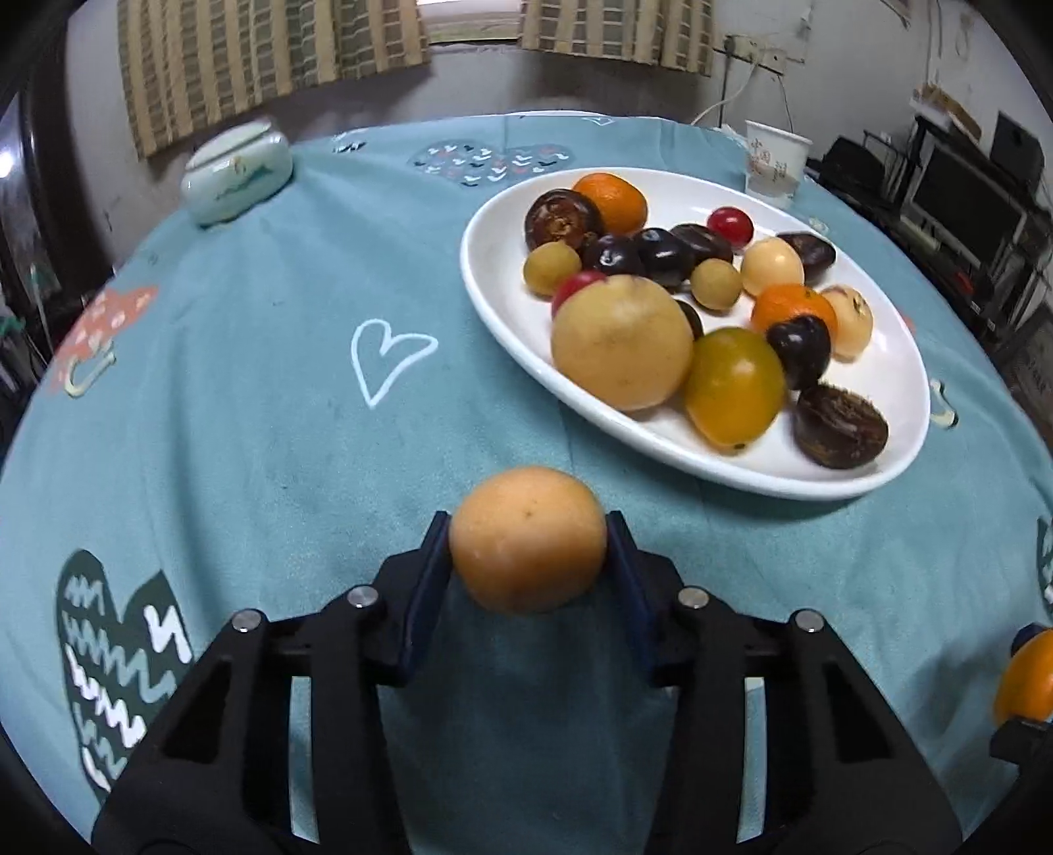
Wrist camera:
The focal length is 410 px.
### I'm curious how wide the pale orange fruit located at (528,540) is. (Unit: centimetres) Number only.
4.3

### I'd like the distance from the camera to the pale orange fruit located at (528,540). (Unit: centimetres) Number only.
9.7

